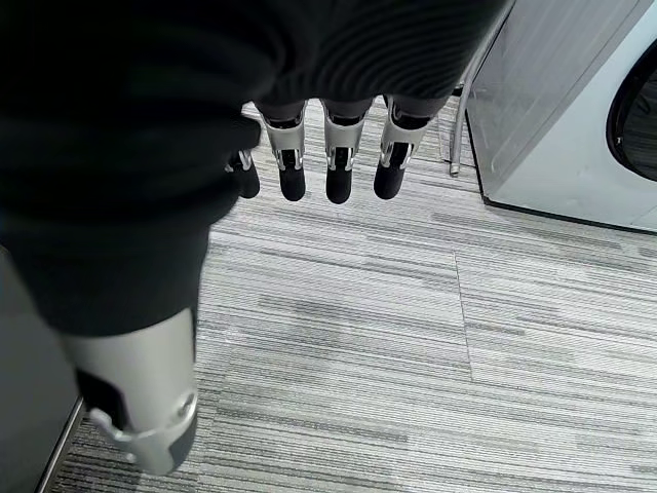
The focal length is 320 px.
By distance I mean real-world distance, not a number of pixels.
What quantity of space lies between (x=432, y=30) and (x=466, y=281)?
760mm

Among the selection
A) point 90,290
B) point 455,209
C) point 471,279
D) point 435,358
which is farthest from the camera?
point 455,209

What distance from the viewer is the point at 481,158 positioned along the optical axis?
3.059 ft

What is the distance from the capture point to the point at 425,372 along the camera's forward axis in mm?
618

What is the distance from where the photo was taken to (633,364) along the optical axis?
0.677 metres

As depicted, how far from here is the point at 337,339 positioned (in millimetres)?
633

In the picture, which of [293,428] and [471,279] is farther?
[471,279]

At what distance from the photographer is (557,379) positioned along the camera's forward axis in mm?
641

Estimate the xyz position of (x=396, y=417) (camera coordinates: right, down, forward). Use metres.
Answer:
(0.149, 0.274, 0.570)

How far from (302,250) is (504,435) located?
52.3 cm

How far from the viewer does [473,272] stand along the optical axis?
75.4cm

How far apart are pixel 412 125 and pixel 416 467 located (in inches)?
22.80

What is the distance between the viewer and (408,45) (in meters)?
0.064

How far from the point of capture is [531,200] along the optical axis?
2.727 feet

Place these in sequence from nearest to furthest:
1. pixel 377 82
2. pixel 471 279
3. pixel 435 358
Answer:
1. pixel 377 82
2. pixel 435 358
3. pixel 471 279

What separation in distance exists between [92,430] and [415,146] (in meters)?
0.621

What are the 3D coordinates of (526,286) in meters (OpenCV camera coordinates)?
(0.497, 0.055, 0.750)

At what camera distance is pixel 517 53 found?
0.852 meters

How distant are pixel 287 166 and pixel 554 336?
30.51 inches

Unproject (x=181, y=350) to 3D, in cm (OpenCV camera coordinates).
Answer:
(-2.6, 1.8, 6.5)

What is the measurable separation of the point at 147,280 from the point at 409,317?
672mm
